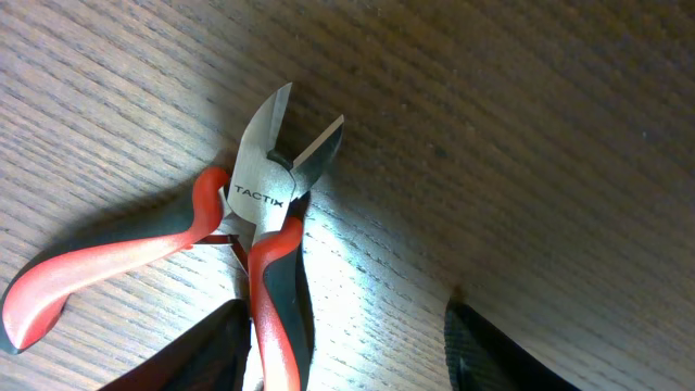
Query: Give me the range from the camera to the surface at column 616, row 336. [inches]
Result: Maybe 3.8 inches.
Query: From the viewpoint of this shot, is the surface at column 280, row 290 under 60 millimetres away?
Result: No.
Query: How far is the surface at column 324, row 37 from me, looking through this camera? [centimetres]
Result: The camera is 6.9 centimetres from the surface at column 324, row 37.
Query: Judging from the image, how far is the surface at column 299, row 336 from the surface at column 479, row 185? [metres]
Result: Close to 0.059 metres.
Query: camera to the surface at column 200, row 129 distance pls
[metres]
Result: The surface at column 200, row 129 sits about 0.078 metres away.
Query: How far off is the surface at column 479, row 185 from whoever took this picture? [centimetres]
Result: I'd estimate 8.0 centimetres.
